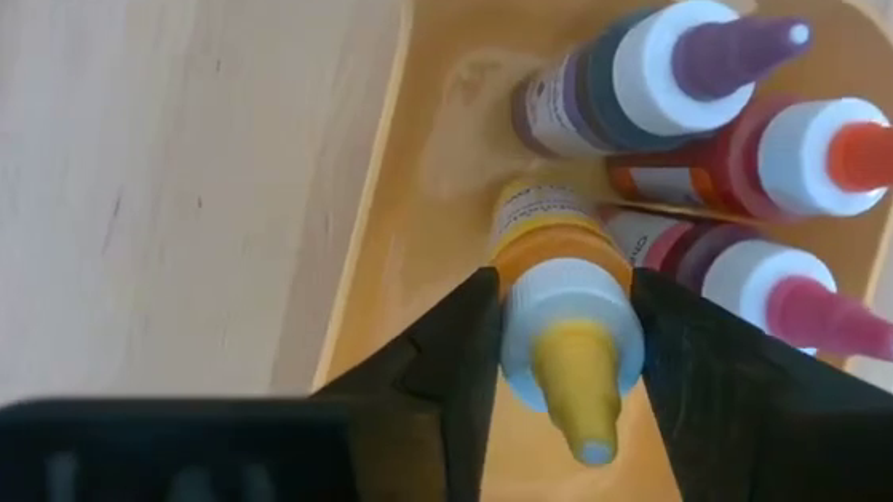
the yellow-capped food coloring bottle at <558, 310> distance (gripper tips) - 21 millimetres.
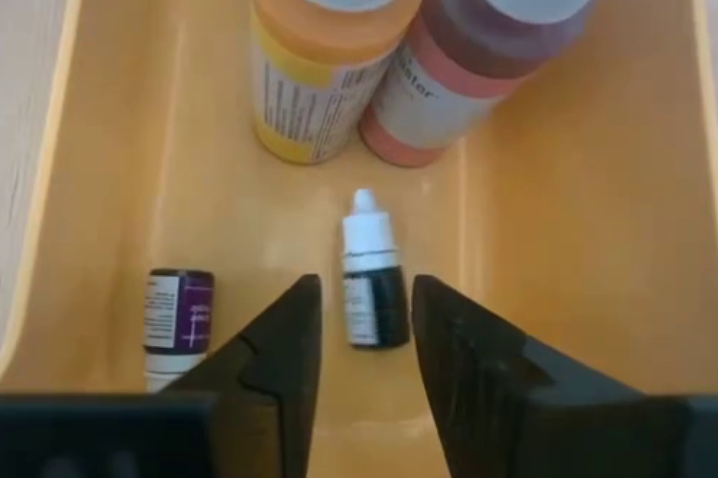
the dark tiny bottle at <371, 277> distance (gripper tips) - 30 millimetres.
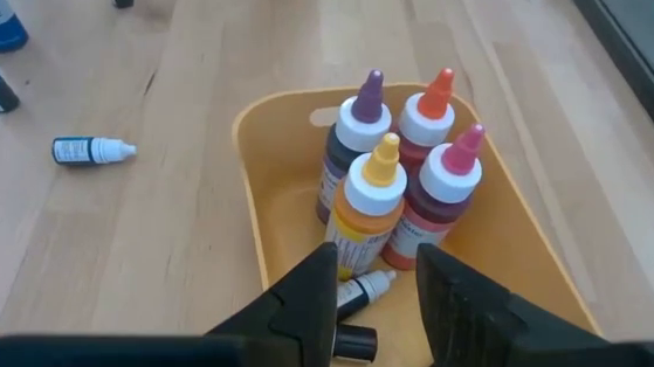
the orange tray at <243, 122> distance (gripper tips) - 126 millimetres.
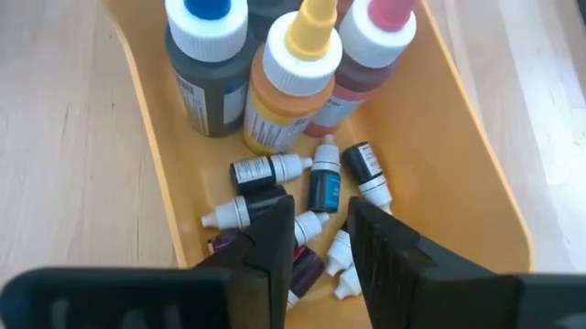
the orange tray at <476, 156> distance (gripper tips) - 83 millimetres.
